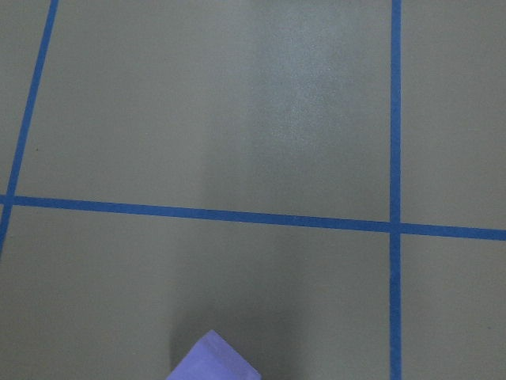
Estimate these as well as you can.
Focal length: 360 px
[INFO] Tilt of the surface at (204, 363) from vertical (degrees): 87
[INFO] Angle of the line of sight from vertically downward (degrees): 12
